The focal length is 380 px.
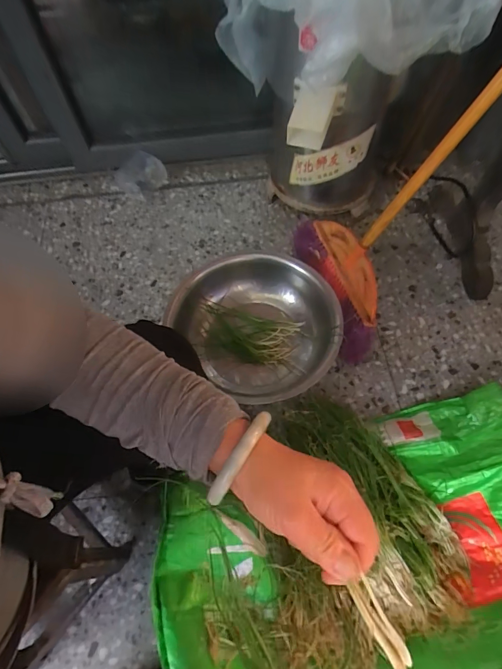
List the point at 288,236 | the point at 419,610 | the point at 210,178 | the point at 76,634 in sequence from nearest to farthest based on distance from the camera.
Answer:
the point at 419,610 < the point at 76,634 < the point at 288,236 < the point at 210,178

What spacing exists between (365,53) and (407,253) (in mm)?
457

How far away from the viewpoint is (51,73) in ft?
2.912

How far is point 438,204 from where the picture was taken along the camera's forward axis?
3.009ft

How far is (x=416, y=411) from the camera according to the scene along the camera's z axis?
0.736 m

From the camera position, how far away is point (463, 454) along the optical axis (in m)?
0.669

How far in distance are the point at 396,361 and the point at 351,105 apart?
0.498 metres

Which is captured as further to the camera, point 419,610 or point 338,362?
point 338,362

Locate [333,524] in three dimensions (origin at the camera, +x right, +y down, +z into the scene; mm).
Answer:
(55, 126, 254)

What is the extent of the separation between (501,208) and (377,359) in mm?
561

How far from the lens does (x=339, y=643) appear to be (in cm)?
54.2

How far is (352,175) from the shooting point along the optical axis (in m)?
0.843

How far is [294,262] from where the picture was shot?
806 millimetres

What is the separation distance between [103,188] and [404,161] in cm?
81.3

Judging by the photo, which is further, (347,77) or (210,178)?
(210,178)

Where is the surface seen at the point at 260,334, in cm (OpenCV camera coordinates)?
(2.1, -0.1, 83.1)

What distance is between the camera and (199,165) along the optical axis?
1062 mm

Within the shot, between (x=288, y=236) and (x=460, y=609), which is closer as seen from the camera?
(x=460, y=609)

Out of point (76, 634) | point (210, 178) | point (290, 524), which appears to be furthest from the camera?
point (210, 178)

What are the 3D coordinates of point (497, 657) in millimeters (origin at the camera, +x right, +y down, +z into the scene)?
(308, 404, 477)

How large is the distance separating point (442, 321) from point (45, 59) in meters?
1.059

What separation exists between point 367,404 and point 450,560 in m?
0.281

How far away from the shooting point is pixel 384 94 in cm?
67.6
